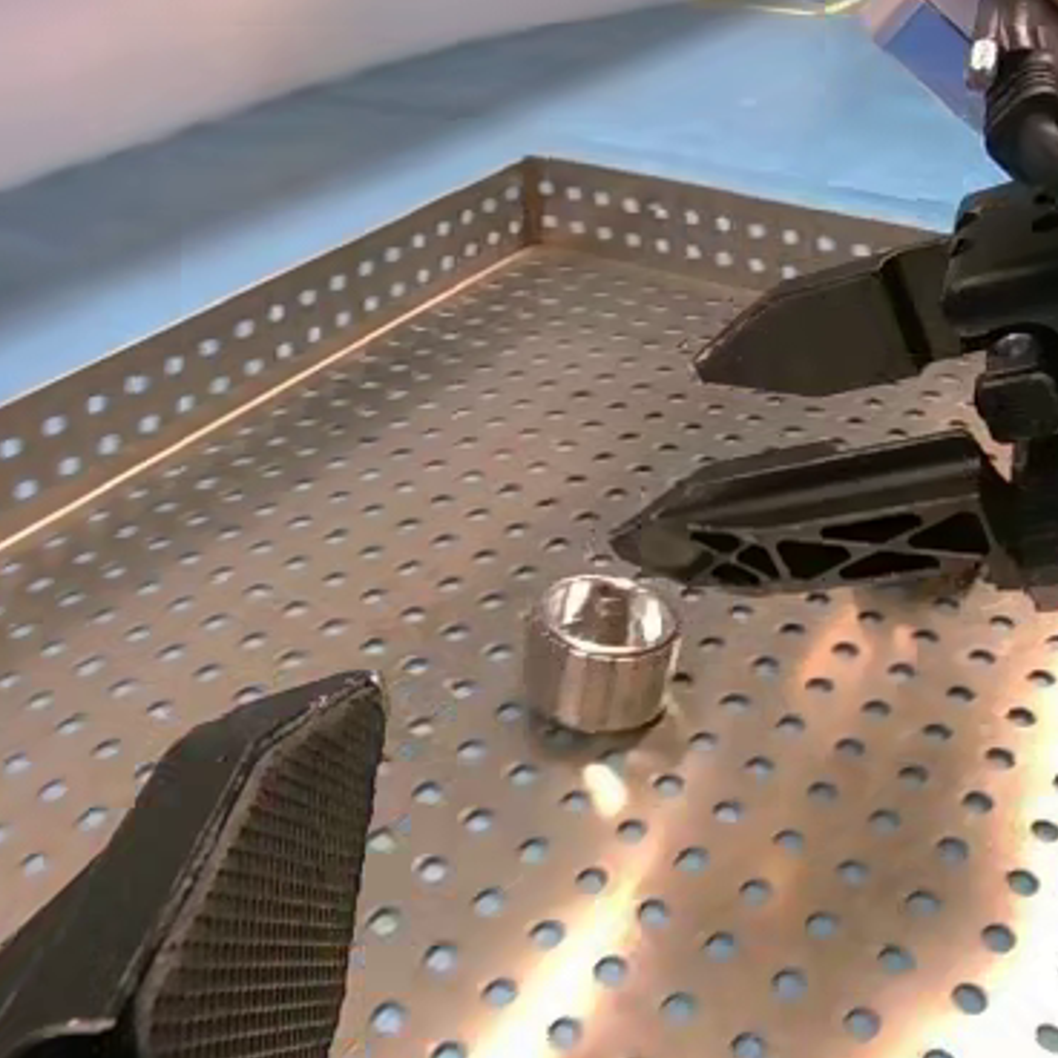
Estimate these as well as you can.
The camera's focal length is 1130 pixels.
### Would you mind estimating how wide the object seen at 599,645 is (centimetres)? Return JSON.
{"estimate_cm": 3.5}

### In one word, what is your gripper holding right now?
Nothing

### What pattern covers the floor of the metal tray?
It is covered in regular rows of small round holes.

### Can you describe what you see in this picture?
A small shiny metal cylinder with an open top sits in a perforated metal tray on a blue surface, with black gripper fingers at the lower left and another black gripper at the right.

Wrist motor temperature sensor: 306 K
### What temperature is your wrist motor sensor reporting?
306 K

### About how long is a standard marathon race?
About 42.2 kilometres

